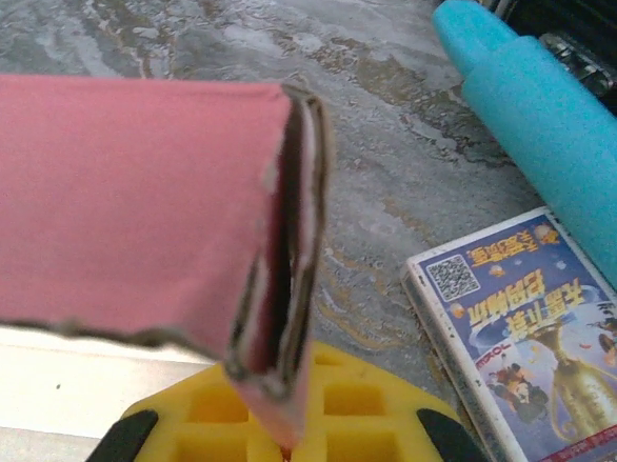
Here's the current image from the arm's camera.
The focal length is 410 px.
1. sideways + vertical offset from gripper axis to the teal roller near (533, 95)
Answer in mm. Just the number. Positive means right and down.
[+89, -47]
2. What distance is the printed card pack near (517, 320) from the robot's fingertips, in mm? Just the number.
87
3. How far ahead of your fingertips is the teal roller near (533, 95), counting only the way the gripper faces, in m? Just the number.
0.079
